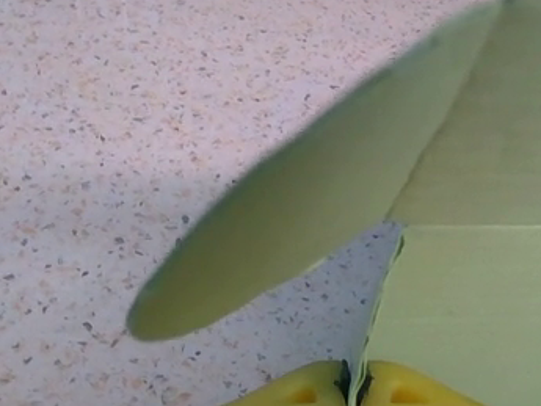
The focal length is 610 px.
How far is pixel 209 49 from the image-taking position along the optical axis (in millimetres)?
341

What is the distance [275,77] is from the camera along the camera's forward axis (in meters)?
0.328

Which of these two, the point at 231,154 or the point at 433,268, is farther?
the point at 231,154

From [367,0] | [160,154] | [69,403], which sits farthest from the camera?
[367,0]

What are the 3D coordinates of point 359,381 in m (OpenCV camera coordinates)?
(0.012, 0.024, 0.083)

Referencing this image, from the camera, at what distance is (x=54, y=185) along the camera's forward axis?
0.262m

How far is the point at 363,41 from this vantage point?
14.24 inches

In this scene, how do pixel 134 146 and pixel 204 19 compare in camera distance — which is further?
pixel 204 19

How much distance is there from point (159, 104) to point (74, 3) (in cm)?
10.3

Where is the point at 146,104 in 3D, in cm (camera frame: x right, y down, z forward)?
(-5.9, -4.8, 30.3)

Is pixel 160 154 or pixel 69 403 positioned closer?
pixel 69 403

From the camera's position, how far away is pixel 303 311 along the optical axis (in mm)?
229

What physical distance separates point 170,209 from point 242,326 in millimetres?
63

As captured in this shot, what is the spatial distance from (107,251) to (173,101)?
0.095 meters

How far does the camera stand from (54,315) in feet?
0.727

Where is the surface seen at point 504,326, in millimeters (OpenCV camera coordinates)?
(43, 23, 110)

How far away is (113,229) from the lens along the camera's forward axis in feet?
0.817

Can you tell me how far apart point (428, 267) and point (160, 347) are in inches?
5.69

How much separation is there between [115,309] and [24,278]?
3.6cm

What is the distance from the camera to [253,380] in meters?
0.210

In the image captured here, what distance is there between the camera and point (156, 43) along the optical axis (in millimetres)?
339

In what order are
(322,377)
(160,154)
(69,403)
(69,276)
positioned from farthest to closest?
(160,154) → (69,276) → (69,403) → (322,377)

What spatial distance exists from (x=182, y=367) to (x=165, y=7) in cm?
23.3
